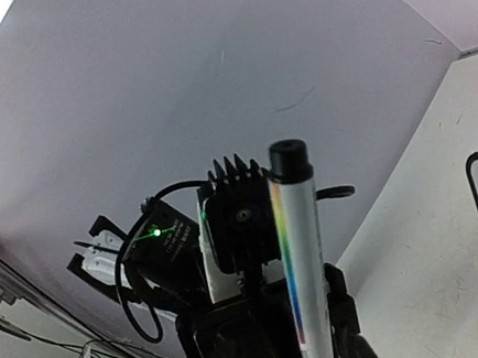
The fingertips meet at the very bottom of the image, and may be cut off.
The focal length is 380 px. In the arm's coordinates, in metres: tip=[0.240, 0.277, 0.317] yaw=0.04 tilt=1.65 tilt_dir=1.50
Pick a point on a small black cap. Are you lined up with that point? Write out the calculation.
Small black cap: pixel (292, 167)
Spot straight below the gripper: right of the picture
Error right in the picture ≈ 0.043 m, after correcting for the viewing angle (in raw pixels, the point is left of the landing spot)
Error up in the picture ≈ -0.005 m
Picture right, in the arm's axes = (cos(yaw), sin(yaw)) = (cos(0.04), sin(0.04)) = (0.999, 0.040)
Picture up, in the arm's axes = (-sin(yaw), cos(yaw)) = (-0.040, 0.999)
Move = error right · picture right + error up · picture up = 0.043 · (0.999, 0.040) + (-0.005) · (-0.040, 0.999) = (0.043, -0.003) m
Target = tip + move = (0.240, 0.277) + (0.043, -0.003) = (0.283, 0.274) m
Length of the move = √(0.043² + (-0.003)²) = 0.043 m
Lined up (within 0.02 m)? 0.043 ≥ 0.02, so no
